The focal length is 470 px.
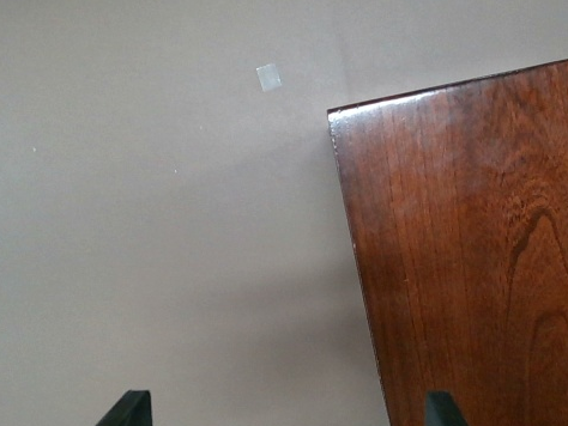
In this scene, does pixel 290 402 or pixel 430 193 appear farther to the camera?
pixel 290 402

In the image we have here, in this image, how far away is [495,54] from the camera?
554 millimetres

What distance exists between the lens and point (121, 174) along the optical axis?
612 millimetres

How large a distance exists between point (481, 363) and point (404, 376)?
0.067 meters

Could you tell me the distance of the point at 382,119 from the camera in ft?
1.222

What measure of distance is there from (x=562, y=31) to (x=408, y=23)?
187 mm

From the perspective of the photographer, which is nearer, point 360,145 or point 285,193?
point 360,145

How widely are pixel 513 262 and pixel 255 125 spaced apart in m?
0.347

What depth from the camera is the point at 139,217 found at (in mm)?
617

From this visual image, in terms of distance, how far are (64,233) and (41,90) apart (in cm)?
18.3

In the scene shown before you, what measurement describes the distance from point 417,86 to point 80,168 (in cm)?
43.8

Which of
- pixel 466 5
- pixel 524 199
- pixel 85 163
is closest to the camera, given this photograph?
pixel 524 199

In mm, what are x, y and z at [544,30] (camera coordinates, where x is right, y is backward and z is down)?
(315, -546, -221)

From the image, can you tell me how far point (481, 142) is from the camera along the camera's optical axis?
367mm

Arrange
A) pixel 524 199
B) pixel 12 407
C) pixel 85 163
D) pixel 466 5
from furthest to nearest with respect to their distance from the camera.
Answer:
pixel 12 407, pixel 85 163, pixel 466 5, pixel 524 199

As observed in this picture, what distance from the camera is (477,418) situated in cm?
39.1

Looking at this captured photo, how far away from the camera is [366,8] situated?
0.563 meters

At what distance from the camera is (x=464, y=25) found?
0.554 m

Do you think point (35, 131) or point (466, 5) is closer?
point (466, 5)

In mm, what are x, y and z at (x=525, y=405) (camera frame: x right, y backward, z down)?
(213, -386, 170)

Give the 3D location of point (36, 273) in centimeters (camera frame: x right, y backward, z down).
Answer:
(-32.9, -63.8, 8.1)

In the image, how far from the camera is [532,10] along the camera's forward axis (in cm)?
54.5

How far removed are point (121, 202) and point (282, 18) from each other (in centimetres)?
30.8
